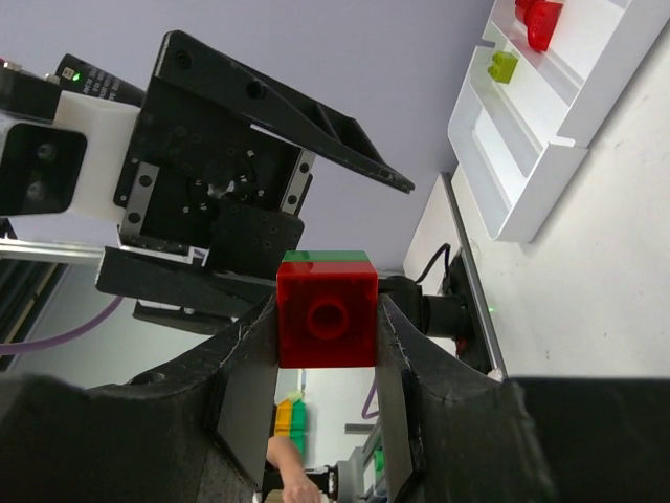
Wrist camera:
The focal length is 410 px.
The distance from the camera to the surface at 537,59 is 46.3 centimeters.
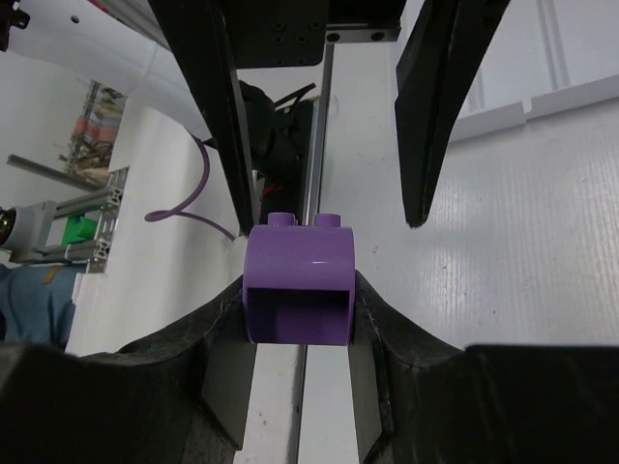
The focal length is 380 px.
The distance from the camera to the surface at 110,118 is 198.2 centimeters.
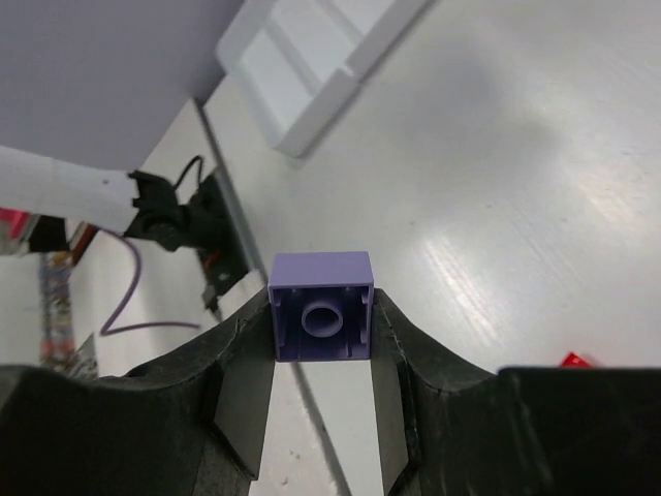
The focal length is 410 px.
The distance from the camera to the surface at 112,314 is 78.5 centimeters.
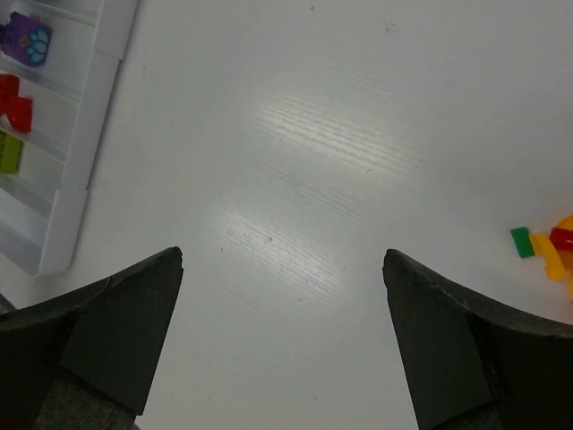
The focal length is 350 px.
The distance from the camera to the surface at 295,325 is 36.4 centimeters.
